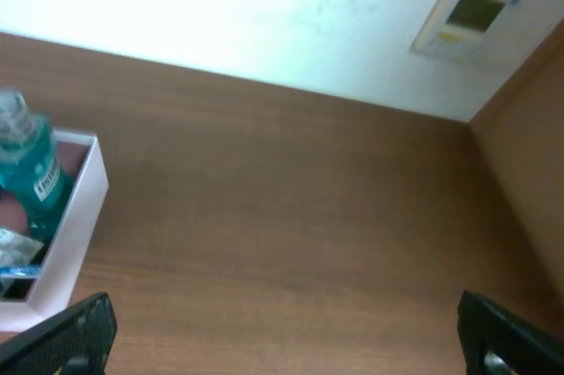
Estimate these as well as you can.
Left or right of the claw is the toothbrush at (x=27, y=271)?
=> left
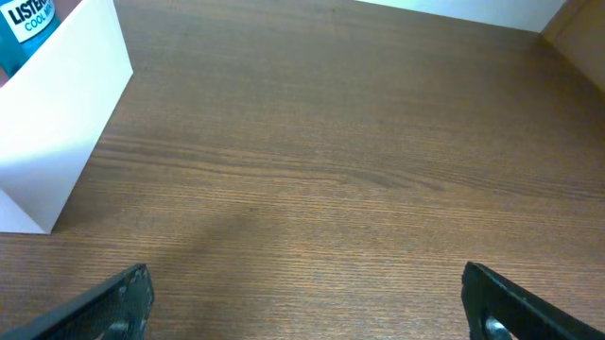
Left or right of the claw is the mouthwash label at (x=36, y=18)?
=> left
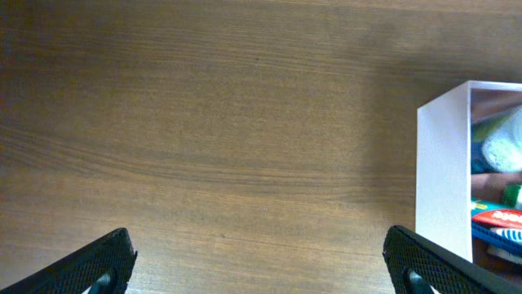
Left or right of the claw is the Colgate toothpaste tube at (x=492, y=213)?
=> right
